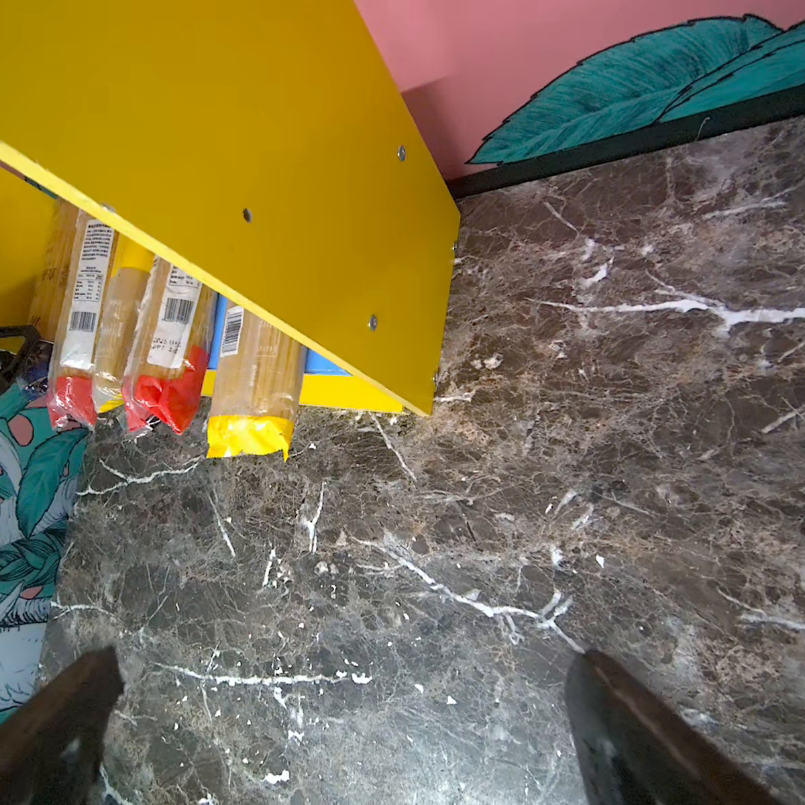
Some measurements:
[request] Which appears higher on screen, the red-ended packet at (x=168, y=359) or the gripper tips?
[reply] the red-ended packet at (x=168, y=359)
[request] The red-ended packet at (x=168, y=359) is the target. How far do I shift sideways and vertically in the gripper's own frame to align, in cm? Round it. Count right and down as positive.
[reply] [-15, 5]
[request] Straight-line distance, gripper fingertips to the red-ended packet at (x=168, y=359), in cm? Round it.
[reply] 34
